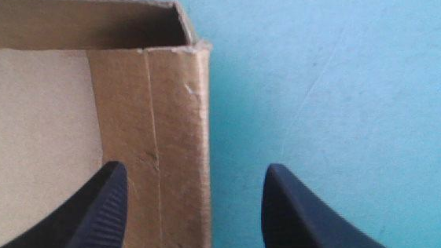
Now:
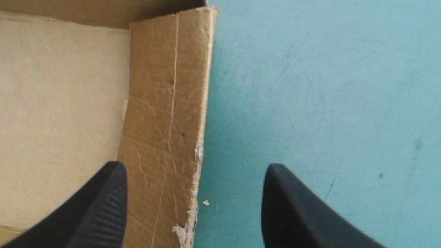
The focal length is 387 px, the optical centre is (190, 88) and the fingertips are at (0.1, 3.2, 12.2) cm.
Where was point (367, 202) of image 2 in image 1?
out of view
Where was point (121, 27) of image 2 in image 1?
[75, 48]
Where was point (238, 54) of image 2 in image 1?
[246, 68]
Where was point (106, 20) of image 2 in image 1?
[52, 44]
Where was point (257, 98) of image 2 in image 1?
[277, 126]
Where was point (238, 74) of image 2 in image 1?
[248, 97]
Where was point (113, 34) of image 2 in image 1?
[67, 58]
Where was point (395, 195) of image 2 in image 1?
out of view
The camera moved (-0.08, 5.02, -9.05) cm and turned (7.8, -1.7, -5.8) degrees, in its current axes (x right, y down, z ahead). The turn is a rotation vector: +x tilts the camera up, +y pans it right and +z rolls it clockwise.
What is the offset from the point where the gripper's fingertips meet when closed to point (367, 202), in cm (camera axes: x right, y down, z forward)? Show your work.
In image 1: out of view, so can't triangulate
Depth ~ 30.0 cm
Right of the camera = (x - centre x) * depth / focal length = (367 - 190) * 30.0 / 387 = 13.7 cm
Down from the camera = (y - centre y) * depth / focal length = (202 - 88) * 30.0 / 387 = 8.8 cm
Offset = (right, down, depth) - fingertips = (13.7, 8.8, 30.0) - (0.1, 3.2, 12.2) = (13.6, 5.6, 17.8) cm
If I closed now, would that point be between the fingertips? no
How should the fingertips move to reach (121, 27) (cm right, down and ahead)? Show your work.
In image 1: (75, 48)
Lens distortion: small
With the camera's turn undone = (75, 48) rotated by (-7.8, 1.7, 5.8) degrees = (90, 90)
Disparity in y = 90 - 27 = 63 px
Pixels from centre = 90 - 88 = 2 px
Depth = (focal length * move down - pixels from centre * move ahead) / disparity = (387 * 5.02 - 2 * (-9.05)) / 63 = (1942.74 - (-18.1)) / 63 = 1960.84 / 63 = 31.1 cm
Right of the camera = (x - centre x) * depth / focal length = (121 - 190) * 31.1 / 387 = -5.5 cm
Down from the camera = (y - centre y) * depth / focal length = (27 - 88) * 31.1 / 387 = -4.9 cm
Offset = (right, down, depth) - fingertips = (-5.5, -4.9, 31.1) - (0.1, 3.2, 12.2) = (-5.6, -8.1, 18.9) cm
If I closed now, would that point be between the fingertips? no
